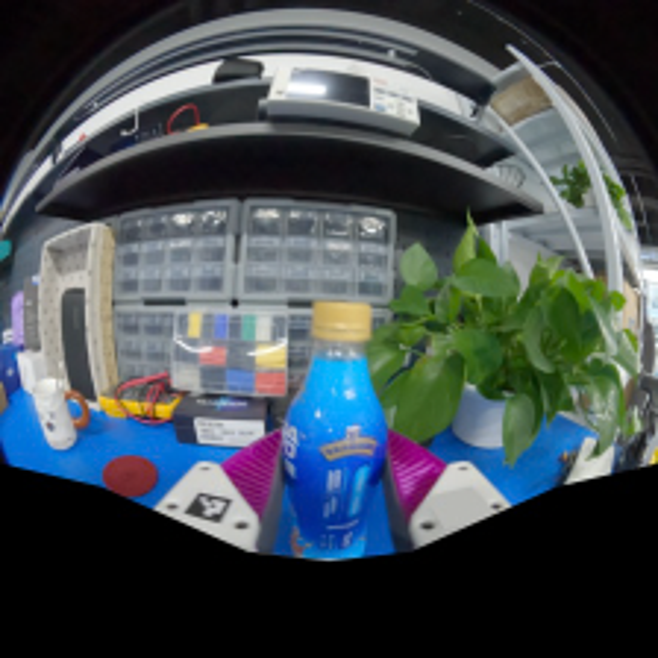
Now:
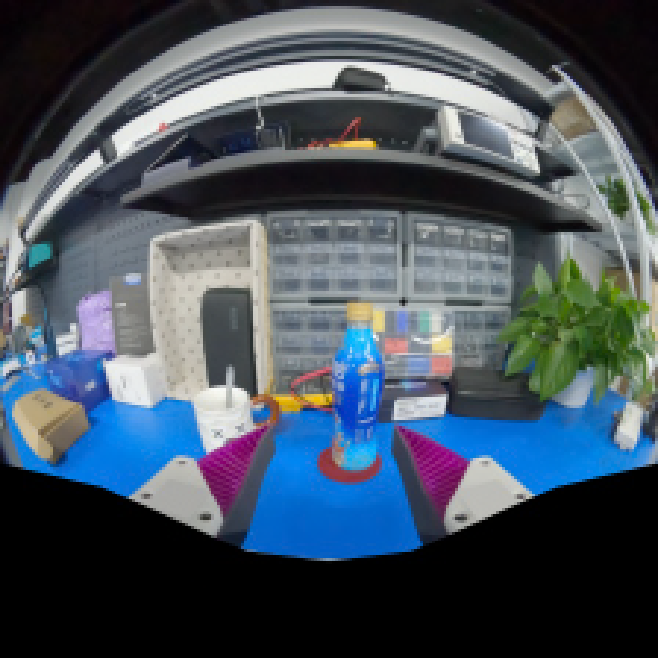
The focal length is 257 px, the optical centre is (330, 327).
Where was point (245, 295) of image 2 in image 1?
[82, 295]
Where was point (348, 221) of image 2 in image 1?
[182, 215]
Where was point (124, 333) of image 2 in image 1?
[29, 329]
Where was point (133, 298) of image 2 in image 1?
[35, 297]
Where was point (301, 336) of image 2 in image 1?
[137, 340]
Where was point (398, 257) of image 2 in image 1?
[227, 250]
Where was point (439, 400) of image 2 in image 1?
[254, 427]
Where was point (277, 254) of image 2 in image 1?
[122, 254]
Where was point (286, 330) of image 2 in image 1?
[127, 333]
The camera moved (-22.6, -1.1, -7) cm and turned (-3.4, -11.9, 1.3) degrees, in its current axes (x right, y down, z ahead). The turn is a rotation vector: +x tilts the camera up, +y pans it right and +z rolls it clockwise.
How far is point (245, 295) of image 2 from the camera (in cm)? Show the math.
Match in image 1: (82, 295)
Lens distortion: too large to triangulate
Depth by eye ~ 42.7 cm
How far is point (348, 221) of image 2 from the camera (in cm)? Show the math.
Match in image 1: (182, 215)
Lens distortion: too large to triangulate
Depth by eye ~ 48.2 cm
